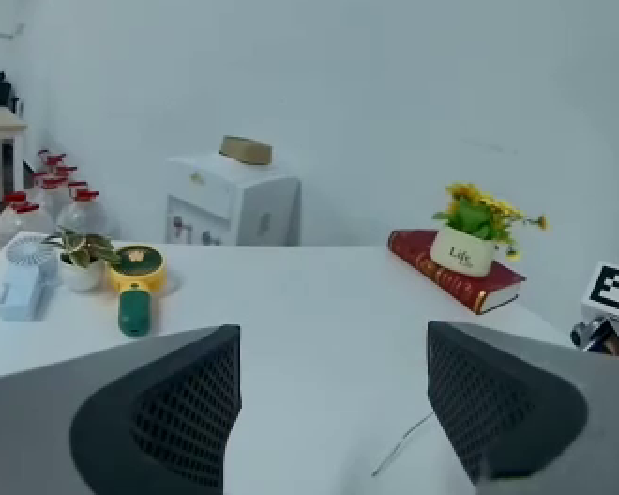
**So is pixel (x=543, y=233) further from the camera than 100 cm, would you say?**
No

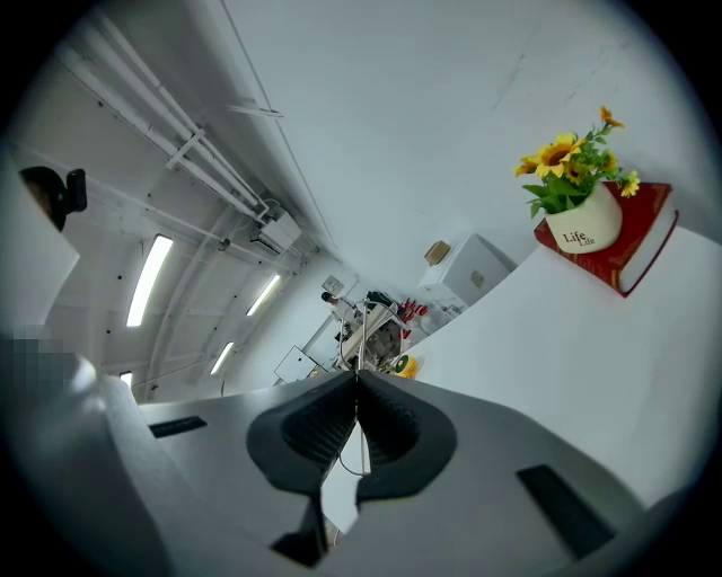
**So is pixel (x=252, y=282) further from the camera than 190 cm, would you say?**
Yes

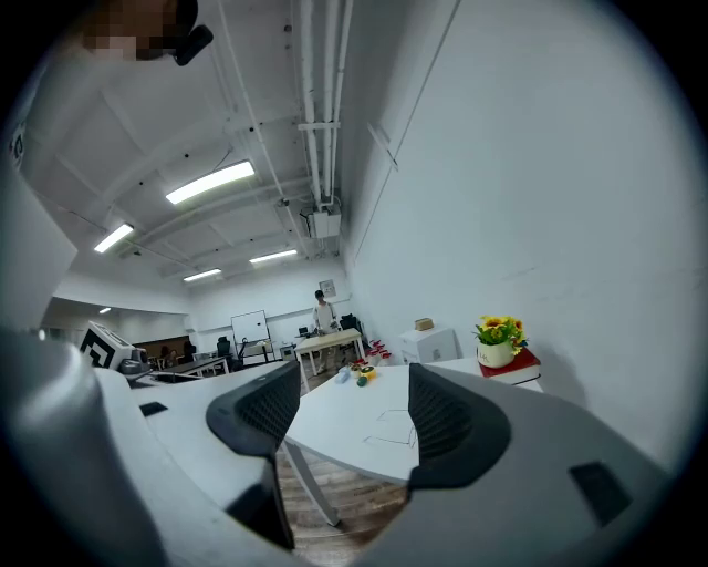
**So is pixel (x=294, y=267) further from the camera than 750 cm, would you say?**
No

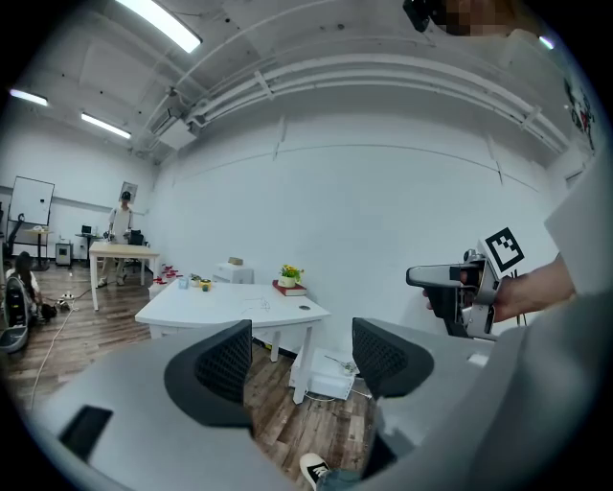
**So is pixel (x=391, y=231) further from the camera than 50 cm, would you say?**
Yes

